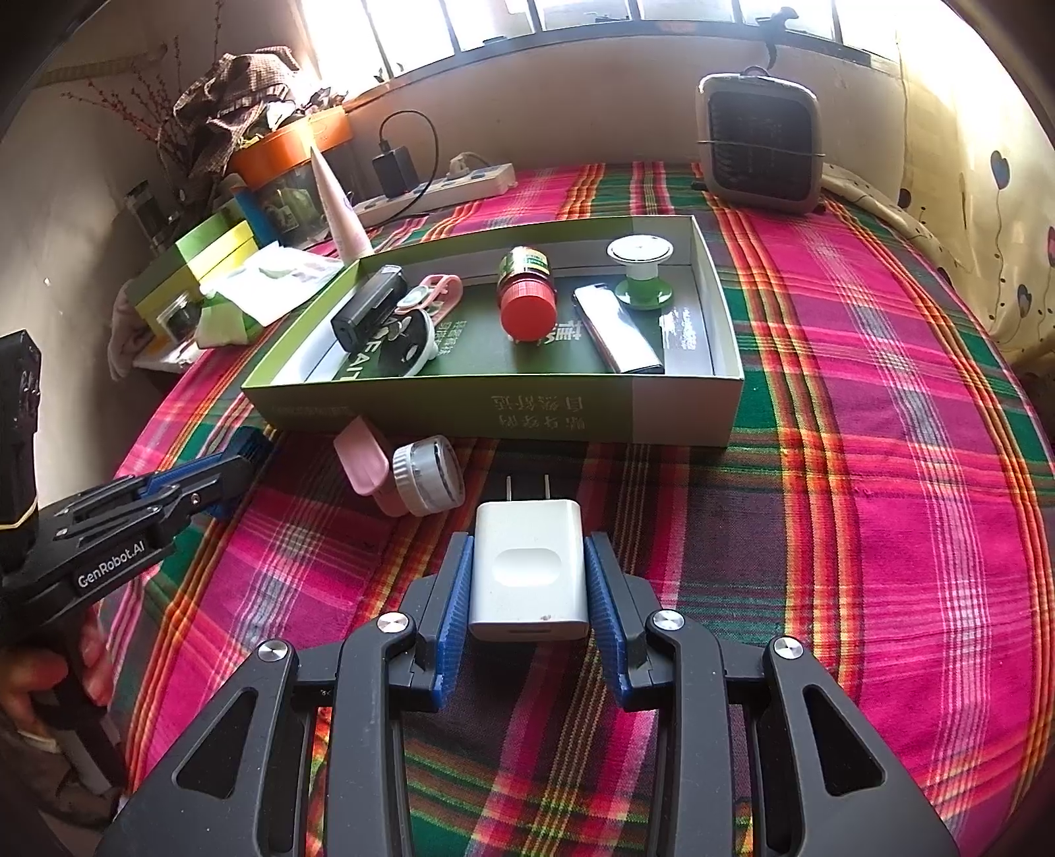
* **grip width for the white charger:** 1.2 in
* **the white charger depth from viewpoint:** 4.2 in
